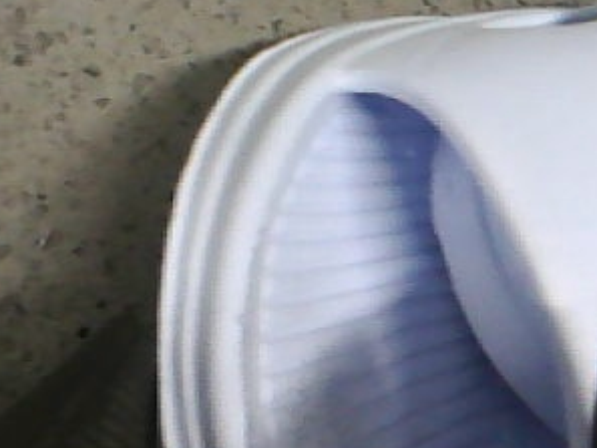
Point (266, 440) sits 13 centimetres from the camera.
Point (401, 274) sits 15 centimetres from the camera.
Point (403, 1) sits 21 centimetres from the camera.
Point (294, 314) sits 14 centimetres from the camera.
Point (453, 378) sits 15 centimetres from the camera.
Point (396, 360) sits 15 centimetres from the camera.
